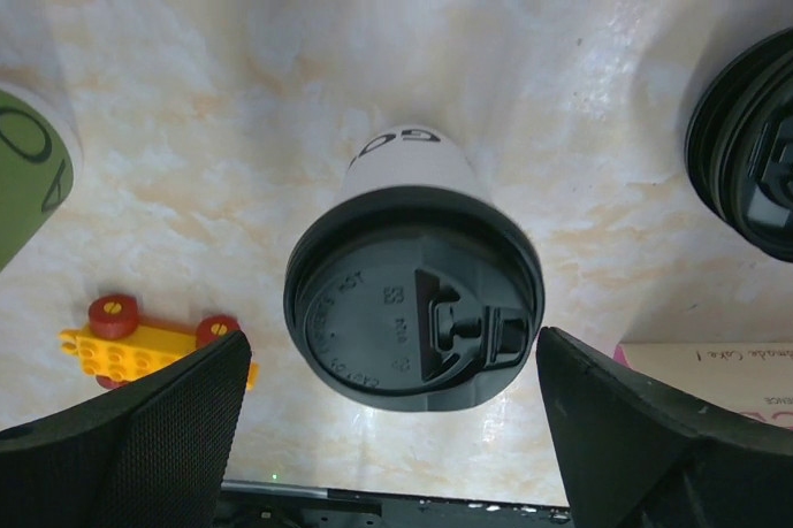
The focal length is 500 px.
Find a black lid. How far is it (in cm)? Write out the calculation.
Pixel: (413, 298)
Opposite edges: (284, 298), (542, 298)
Apparent size = 542 - 284 = 258 px
True size: about 8.2 cm
Depth = focal length * true size / apparent size = 500 * 8.2 / 258 = 15.9 cm
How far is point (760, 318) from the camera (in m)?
0.309
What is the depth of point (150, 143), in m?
0.252
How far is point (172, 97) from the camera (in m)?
0.238
